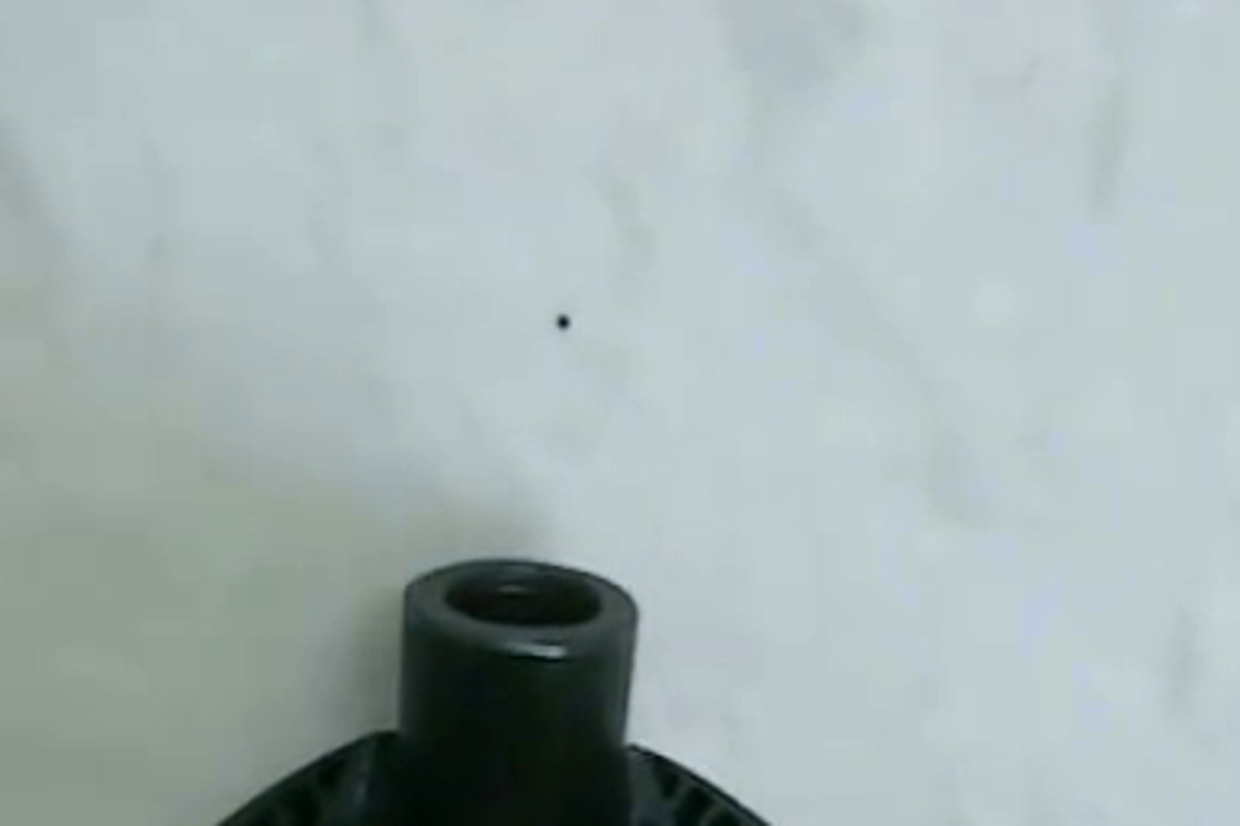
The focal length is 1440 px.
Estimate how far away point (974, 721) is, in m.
0.130
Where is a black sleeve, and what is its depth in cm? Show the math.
Position in the image: (509, 747)
Endpoints: (388, 800), (638, 796)
Span in the image = √((638 - 388)² + (800 - 796)²) = 250 px
Real span ≈ 2.1 cm
Depth = focal length · real span / span in the image = 1440 · 2.1 / 250 = 12.1 cm
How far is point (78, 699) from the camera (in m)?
0.127
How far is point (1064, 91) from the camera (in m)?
0.113
